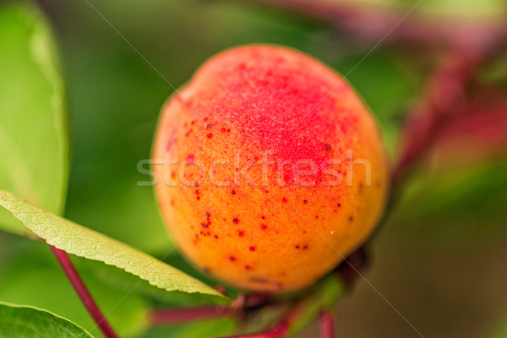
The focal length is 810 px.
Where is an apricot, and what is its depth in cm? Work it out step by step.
Position in the image: (268, 168)
Edges: (239, 48), (297, 288)
Size in pixels = sqrt((297 - 239)**2 + (288 - 48)**2) = 247 px
Real size ~ 4.5 cm
Distance = focal length * real size / size in pixels = 810 * 4.5 / 247 = 14.8 cm
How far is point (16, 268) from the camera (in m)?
0.192
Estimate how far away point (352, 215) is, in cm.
15.2
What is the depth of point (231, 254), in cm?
14.8
